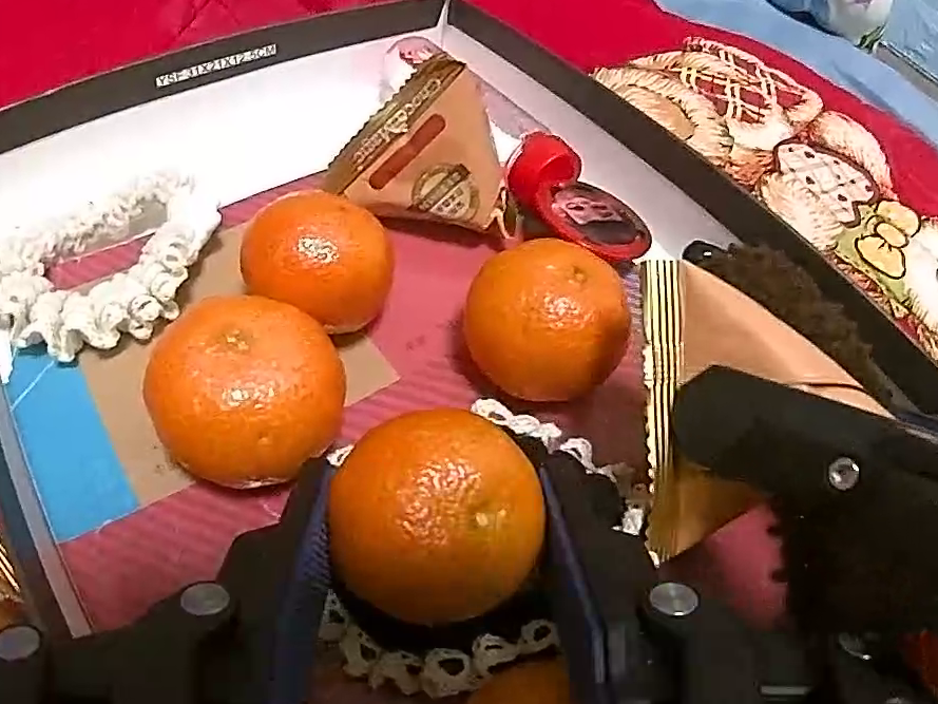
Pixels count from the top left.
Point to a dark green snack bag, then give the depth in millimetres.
not visible
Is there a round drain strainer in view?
no
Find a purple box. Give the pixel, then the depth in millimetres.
not visible
With the gripper opened to 15 mm, will the mandarin at <436, 514> fit between the fingers?
no
Point to the black-rimmed box.
<212, 73>
